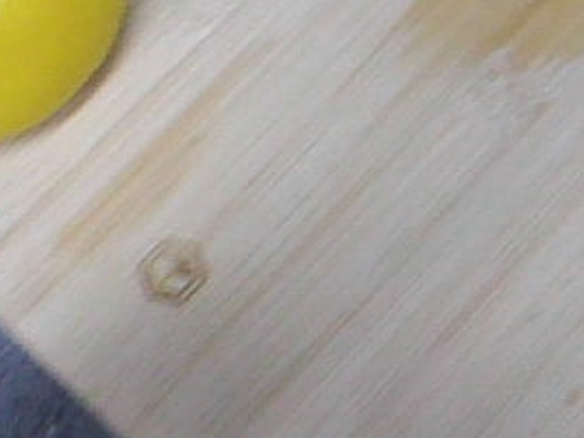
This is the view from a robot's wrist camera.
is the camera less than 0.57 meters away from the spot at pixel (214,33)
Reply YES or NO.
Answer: YES
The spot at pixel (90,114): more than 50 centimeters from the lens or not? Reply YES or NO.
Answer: NO
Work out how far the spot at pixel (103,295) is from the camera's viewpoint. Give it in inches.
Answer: 10.4 inches
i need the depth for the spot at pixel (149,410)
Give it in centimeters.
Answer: 25.5 centimeters
